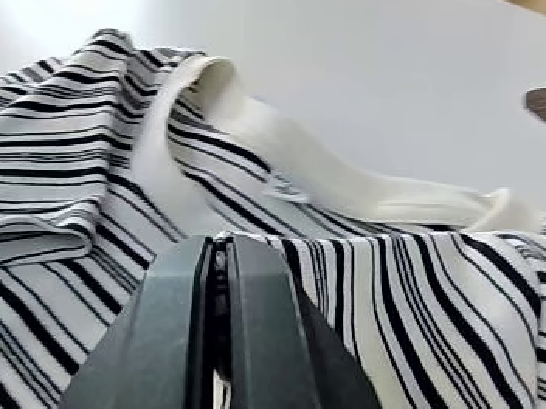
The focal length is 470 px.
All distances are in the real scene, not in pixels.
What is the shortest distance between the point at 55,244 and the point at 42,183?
30mm

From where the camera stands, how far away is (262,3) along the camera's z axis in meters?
0.359

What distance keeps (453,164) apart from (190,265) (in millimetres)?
180

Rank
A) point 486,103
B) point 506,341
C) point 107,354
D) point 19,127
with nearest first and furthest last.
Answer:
point 107,354 → point 506,341 → point 19,127 → point 486,103

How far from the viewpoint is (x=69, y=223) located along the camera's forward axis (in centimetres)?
14.9

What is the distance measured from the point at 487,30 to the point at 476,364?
0.994ft

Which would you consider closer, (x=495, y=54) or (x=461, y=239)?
(x=461, y=239)

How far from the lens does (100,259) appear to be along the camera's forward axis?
14.8 centimetres

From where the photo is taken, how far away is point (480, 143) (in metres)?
0.247

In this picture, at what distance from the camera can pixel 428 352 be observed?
13.0 cm

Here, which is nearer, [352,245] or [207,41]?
[352,245]

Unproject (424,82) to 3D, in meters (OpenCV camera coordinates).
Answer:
(0.088, -0.071, 0.290)

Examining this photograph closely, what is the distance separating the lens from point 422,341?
13.2 centimetres

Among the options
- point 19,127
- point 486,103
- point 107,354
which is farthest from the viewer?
point 486,103

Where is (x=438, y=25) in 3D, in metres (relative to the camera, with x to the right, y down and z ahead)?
(0.118, -0.129, 0.359)

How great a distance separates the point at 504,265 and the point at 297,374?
0.107m

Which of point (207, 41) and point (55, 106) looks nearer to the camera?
point (55, 106)

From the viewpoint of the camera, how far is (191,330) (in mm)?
67

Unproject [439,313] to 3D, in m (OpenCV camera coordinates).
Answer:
(0.047, 0.031, 0.137)

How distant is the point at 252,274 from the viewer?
0.260 ft

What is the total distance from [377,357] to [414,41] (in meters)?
0.263

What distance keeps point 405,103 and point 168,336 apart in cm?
23.4

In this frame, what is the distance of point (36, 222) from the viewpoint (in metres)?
0.145
